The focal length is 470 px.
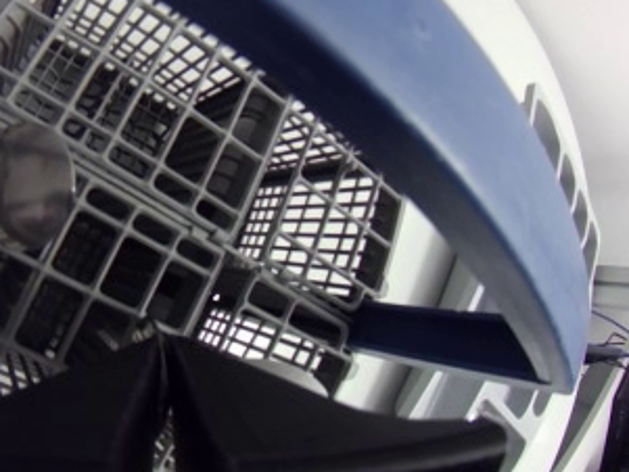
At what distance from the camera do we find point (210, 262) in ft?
0.456

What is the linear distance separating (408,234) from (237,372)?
0.315 meters

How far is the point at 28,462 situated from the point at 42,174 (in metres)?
0.082

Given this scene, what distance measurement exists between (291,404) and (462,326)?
0.080m

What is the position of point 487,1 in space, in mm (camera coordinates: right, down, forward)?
(233, -275, 508)

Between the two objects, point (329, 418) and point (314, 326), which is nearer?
point (329, 418)

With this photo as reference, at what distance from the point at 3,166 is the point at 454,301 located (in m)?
0.355

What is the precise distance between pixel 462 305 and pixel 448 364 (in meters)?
0.254

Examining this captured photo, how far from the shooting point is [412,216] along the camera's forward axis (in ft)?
1.257

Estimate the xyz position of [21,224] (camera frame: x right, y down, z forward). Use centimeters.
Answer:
(-6.6, -0.2, 9.2)

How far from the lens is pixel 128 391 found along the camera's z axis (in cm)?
6.4

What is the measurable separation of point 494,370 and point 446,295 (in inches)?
11.51

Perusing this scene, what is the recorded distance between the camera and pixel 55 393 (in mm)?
59

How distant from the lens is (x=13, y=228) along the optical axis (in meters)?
0.091

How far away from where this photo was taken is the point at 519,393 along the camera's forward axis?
491mm

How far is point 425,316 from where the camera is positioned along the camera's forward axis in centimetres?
14.2

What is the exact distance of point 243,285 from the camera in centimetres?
14.3

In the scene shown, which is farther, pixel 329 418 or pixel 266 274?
pixel 266 274

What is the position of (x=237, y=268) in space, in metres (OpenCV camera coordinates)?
(-0.024, 0.010, 0.144)

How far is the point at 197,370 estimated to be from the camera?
0.260 ft
